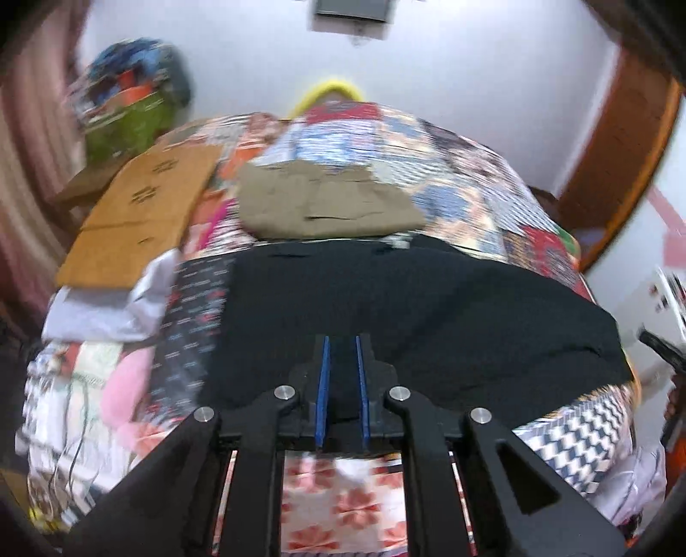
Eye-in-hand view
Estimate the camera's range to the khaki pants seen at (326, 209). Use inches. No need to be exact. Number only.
16
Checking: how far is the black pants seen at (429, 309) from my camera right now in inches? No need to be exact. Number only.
9
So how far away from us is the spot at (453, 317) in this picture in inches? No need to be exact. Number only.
9
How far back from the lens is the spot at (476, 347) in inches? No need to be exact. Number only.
9
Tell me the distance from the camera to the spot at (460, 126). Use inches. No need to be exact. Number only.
58
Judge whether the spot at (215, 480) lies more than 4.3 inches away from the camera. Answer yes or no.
No
